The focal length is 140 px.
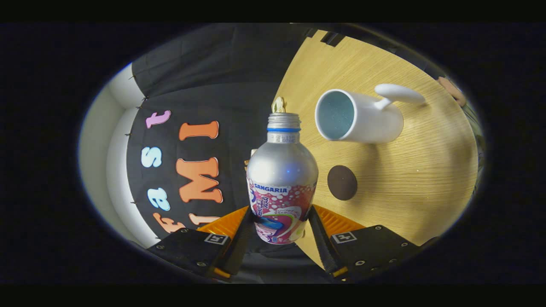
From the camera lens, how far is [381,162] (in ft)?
0.447

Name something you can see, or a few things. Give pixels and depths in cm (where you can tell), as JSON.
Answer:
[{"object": "white cup", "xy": [363, 117]}, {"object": "wooden table", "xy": [405, 179]}, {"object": "bottle", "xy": [282, 179], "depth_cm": 9.4}, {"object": "small dark round coaster", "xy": [342, 182], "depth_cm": 21.6}]

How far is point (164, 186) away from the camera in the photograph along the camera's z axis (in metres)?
0.601

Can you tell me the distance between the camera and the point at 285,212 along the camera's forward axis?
4.10 inches

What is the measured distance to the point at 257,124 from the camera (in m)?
0.709

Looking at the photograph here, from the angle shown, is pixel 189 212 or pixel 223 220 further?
pixel 189 212

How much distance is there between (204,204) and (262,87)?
0.817 metres

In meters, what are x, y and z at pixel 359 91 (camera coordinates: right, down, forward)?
(0.121, -0.111, 0.152)

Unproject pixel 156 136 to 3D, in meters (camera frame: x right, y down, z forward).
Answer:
(-0.693, -0.151, 0.585)

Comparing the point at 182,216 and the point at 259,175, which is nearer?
the point at 259,175

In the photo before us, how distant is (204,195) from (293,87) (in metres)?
0.705

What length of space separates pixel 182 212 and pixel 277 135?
2.752 feet

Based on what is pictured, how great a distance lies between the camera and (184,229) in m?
0.071

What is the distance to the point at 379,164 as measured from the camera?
0.464 feet

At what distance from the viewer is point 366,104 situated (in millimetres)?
89

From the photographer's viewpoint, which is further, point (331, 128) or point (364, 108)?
point (331, 128)

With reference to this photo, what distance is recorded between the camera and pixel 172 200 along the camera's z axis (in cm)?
61.0

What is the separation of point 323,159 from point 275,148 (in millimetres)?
191
